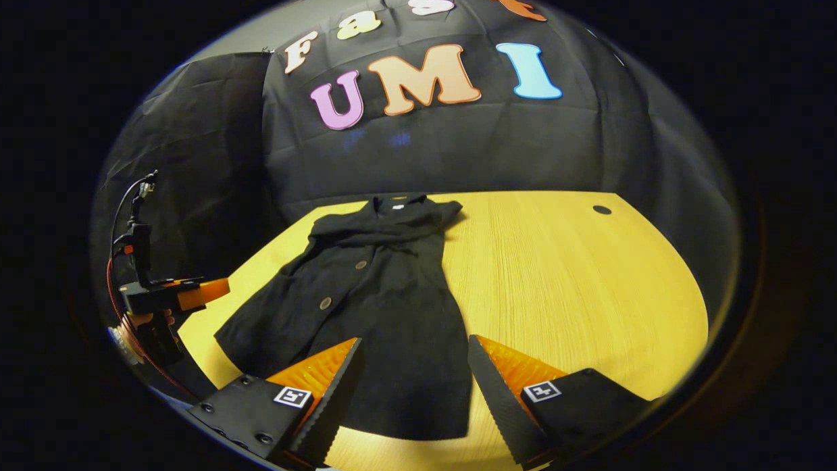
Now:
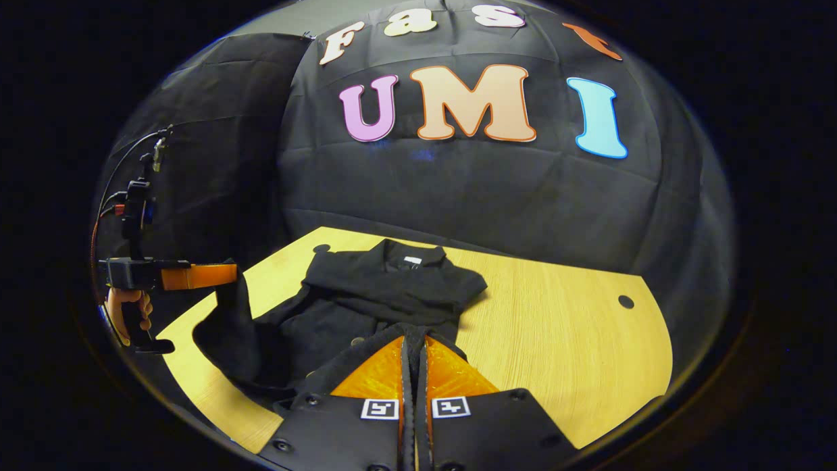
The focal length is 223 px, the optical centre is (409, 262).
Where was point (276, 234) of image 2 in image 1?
[276, 226]
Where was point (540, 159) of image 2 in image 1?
[489, 111]
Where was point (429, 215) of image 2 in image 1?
[410, 177]
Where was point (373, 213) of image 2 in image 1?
[361, 188]
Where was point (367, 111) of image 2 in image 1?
[338, 103]
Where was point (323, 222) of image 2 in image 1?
[318, 205]
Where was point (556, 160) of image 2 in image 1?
[502, 109]
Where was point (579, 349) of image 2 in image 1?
[557, 235]
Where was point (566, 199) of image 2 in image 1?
[521, 139]
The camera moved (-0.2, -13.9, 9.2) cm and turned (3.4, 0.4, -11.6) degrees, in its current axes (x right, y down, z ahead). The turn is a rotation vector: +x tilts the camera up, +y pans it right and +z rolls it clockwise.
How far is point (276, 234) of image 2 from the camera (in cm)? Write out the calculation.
Same point in image 1: (276, 226)
Lens distortion: too large to triangulate
Depth by eye ≈ 105.9 cm
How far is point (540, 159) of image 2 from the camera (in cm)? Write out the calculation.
Same point in image 1: (489, 111)
Lens distortion: too large to triangulate
Depth by eye ≈ 48.3 cm
